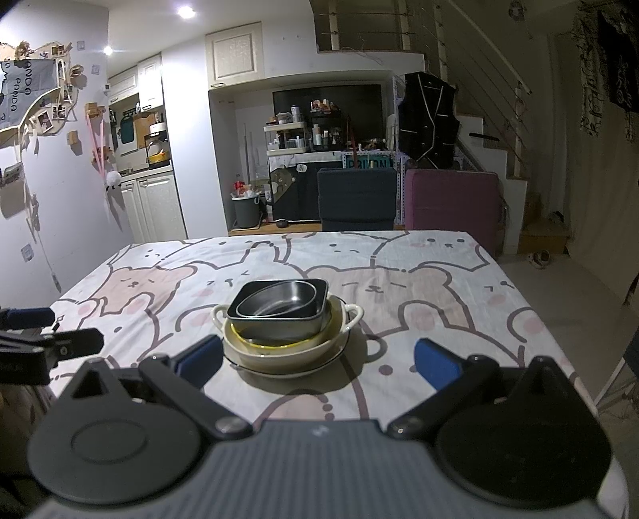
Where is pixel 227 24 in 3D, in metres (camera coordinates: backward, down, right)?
(-1.594, -1.875, -0.702)

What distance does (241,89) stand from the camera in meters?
2.116

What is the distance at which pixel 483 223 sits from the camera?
6.802ft

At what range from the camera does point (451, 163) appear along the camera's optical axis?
2.012 m

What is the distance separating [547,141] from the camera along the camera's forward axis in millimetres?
2057

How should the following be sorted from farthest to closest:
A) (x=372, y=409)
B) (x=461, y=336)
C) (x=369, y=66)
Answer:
(x=369, y=66) → (x=461, y=336) → (x=372, y=409)

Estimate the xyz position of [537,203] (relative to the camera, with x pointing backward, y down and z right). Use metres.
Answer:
(-2.404, -0.702, 2.233)

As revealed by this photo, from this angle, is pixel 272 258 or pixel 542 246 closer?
pixel 272 258

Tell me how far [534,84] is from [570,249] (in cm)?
164.6

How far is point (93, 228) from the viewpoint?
3.521 ft

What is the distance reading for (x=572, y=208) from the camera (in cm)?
212.2

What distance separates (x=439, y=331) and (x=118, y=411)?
47.7cm

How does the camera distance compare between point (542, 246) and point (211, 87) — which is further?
point (542, 246)

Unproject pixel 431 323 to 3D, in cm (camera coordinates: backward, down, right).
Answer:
(-47.9, 8.9, 19.0)

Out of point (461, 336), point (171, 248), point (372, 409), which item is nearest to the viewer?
point (372, 409)

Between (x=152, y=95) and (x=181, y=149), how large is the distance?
2.066 feet

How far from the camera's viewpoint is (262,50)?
174.6 cm

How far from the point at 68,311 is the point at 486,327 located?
0.965 m

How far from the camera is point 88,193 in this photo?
1.019 m

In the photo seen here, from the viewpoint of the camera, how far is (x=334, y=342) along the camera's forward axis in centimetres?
38.9

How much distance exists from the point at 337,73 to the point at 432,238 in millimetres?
1766

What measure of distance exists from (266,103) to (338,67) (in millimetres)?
852

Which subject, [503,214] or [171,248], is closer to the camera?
[171,248]
